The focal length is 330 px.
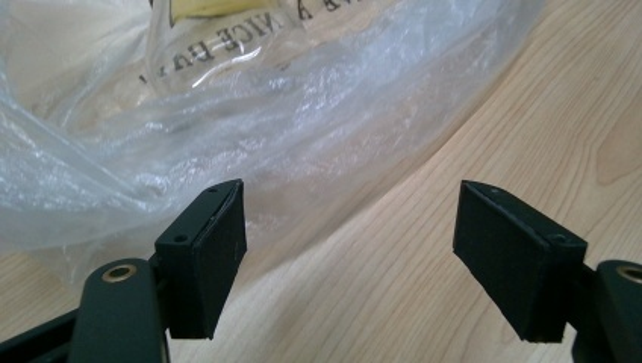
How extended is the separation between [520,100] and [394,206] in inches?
4.67

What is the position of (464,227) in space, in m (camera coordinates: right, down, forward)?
(0.043, 0.014, 0.098)

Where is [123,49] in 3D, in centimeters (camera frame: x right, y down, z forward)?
(-13.1, -8.8, 21.8)

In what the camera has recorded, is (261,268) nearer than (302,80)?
No

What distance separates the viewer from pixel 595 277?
0.06 meters

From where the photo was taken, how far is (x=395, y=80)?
0.14 metres

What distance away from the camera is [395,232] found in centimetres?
17.0

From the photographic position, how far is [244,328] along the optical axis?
0.484 ft

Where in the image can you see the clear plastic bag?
[250,114]

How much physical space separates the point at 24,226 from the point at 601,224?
0.821ft

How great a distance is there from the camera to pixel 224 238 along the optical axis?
8.3cm

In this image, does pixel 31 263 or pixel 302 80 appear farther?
pixel 31 263

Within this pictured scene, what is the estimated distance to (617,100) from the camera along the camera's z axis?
21.5cm

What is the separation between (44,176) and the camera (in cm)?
9.8

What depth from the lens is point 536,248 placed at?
0.226ft

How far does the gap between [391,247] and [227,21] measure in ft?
0.60
